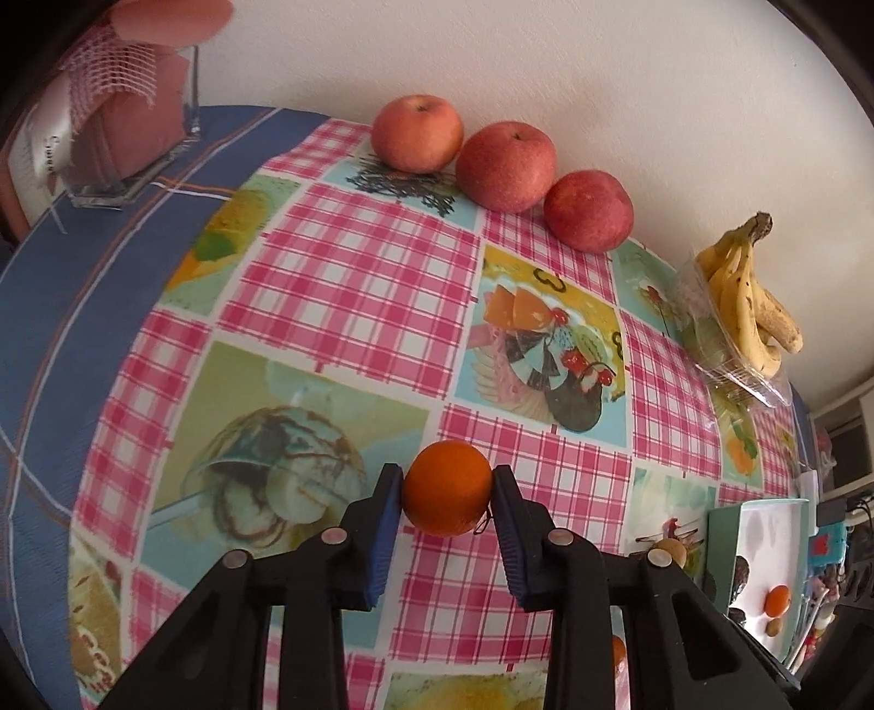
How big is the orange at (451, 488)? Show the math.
True size ≈ 3.0 cm
Edges: (404, 479), (489, 496)
Size in the image = √((489 - 404)² + (496 - 479)²) = 87 px
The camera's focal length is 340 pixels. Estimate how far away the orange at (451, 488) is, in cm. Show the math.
Depth = focal length × true size / size in the image = 340 × 3.0 / 87 = 11.7 cm
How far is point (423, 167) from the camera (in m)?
0.212
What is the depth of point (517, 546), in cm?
7.9
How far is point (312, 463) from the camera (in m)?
0.132
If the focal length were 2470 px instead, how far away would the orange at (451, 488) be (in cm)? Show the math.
Depth = focal length × true size / size in the image = 2470 × 3.0 / 87 = 85.2 cm
